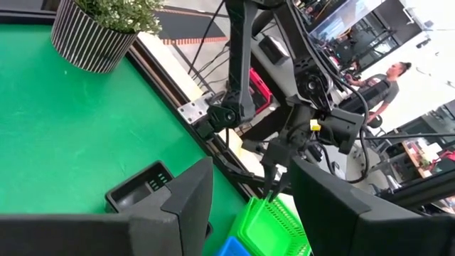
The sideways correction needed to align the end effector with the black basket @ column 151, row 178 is 0.15 m to the left.
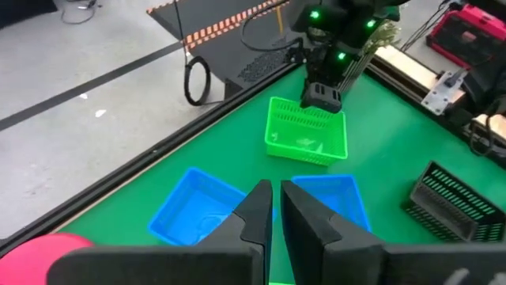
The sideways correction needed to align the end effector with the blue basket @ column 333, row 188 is 0.13 m to the right.
